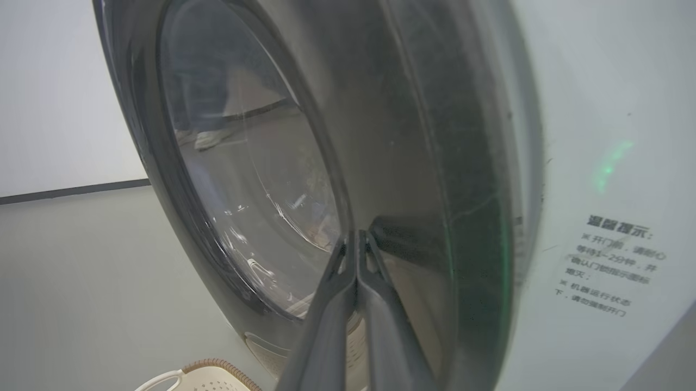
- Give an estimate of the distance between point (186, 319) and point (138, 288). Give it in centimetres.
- About 24.2cm
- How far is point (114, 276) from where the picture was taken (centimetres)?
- About 80.1cm
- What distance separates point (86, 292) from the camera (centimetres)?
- About 74.0cm
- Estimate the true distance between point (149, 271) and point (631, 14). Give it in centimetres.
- About 107.3cm
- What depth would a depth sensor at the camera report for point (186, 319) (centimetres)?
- About 64.7cm
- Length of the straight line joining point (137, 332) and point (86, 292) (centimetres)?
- About 29.5cm
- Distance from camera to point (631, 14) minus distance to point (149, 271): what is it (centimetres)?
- About -74.7cm
